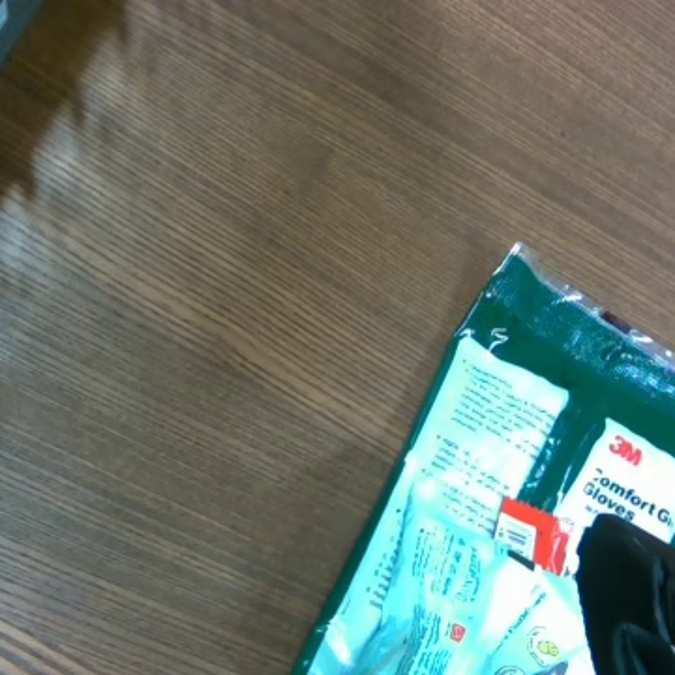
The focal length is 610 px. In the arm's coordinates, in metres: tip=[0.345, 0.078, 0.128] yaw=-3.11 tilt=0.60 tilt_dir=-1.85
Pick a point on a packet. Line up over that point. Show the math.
Packet: at (570, 422)
Where the gripper would land: (180, 468)
Gap right in the image ≈ 0.163 m
Gap up in the image ≈ 0.018 m
Image right, in the arm's axes = (cos(yaw), sin(yaw)) = (cos(-3.11), sin(-3.11)) = (-1.000, -0.032)
Image up, in the arm's axes = (-sin(yaw), cos(yaw)) = (0.032, -1.000)
Move = gap right × image right + gap up × image up = 0.163 × (-1.000, -0.032) + 0.018 × (0.032, -1.000) = (-0.162, -0.023) m
New position = tip + move = (0.345, 0.078) + (-0.162, -0.023) = (0.183, 0.055) m
Length of the move = √((-0.162)² + (-0.023)²) = 0.164 m
Lined up before the move (within 0.02 m)? 0.164 ≥ 0.02, so no
